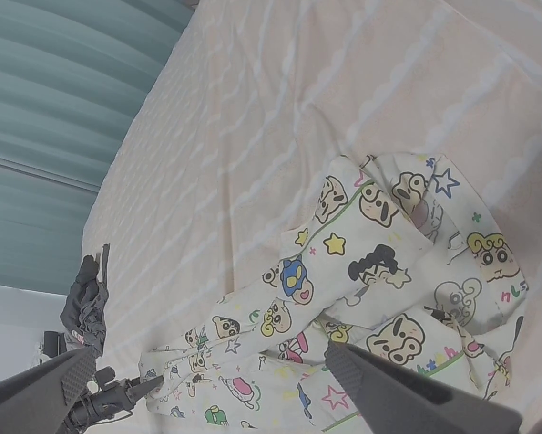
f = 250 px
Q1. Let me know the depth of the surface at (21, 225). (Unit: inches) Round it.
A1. ~53 in

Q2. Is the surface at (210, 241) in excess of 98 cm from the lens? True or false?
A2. false

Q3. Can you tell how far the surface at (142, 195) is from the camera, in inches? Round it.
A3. ~29 in

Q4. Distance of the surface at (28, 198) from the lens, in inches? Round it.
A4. ~50 in

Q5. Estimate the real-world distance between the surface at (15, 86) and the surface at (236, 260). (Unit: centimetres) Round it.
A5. ~165 cm

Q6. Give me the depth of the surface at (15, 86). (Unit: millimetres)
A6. ~816 mm

